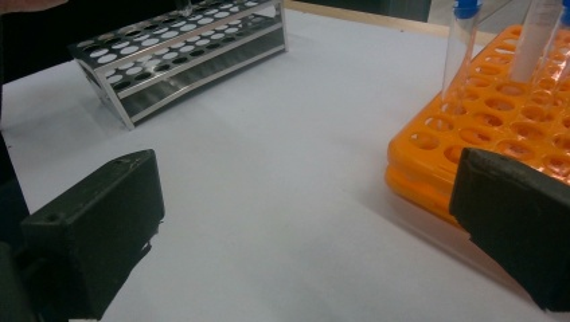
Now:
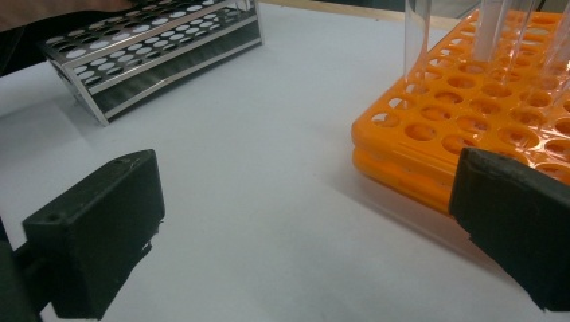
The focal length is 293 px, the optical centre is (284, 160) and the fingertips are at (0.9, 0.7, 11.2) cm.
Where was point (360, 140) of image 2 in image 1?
[396, 159]
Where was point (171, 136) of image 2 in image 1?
[196, 142]
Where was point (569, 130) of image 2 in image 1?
out of view
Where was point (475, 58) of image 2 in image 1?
[512, 78]
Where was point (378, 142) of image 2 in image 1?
[416, 164]
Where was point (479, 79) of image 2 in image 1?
[518, 101]
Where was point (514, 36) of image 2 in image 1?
[559, 57]
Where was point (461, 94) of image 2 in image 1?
[501, 117]
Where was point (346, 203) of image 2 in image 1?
[377, 222]
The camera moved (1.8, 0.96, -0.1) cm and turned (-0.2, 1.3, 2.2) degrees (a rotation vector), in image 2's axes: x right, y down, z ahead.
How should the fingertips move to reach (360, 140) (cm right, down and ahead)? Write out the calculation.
In image 1: (396, 159)
Lens distortion: small
With the camera's turn undone = (396, 159) rotated by (0.2, -1.3, -2.2) degrees = (388, 154)
Disparity in x = 388 - 360 = 28 px
Pixels from centre = 388 - 284 = 104 px
Depth = (focal length * move right - pixels from centre * move ahead) / disparity = (293 * 1.8 - 104 * (-0.1)) / 28 = (527.4 - (-10.4)) / 28 = 537.8 / 28 = 19.2 cm
Right of the camera = (x - centre x) * depth / focal length = (360 - 284) * 19.2 / 293 = 5.0 cm
Down from the camera = (y - centre y) * depth / focal length = (140 - 160) * 19.2 / 293 = -1.3 cm
Offset = (right, down, depth) - fingertips = (5.0, -1.3, 19.2) - (0.9, 0.7, 11.2) = (4.1, -2.0, 8.0) cm
Between the fingers? no
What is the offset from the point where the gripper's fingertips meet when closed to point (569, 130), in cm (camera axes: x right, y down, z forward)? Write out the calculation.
In image 1: out of view, so can't triangulate
Depth by eye: about 16.5 cm
Right of the camera: about 16.2 cm
Down from the camera: about -1.7 cm
Offset = (right, down, depth) - fingertips = (16.2, -1.7, 16.5) - (0.9, 0.7, 11.2) = (15.3, -2.4, 5.3) cm
Between the fingers? no
